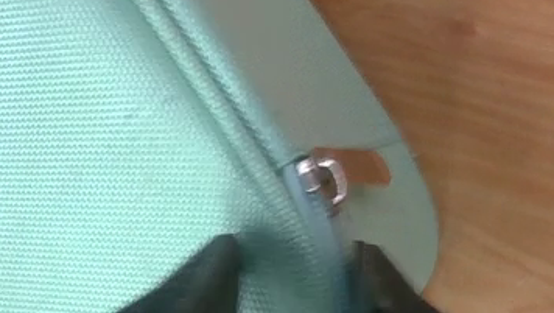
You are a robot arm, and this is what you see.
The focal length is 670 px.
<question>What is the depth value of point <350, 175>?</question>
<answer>Approximately 0.149 m</answer>
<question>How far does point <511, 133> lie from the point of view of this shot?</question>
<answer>Approximately 0.208 m</answer>
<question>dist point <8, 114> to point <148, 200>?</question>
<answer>Approximately 0.045 m</answer>
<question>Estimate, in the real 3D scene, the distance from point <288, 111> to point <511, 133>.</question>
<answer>Approximately 0.095 m</answer>
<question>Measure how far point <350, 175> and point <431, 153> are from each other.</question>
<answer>Approximately 0.079 m</answer>
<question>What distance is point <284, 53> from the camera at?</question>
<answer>Approximately 0.165 m</answer>
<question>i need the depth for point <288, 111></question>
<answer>Approximately 0.147 m</answer>
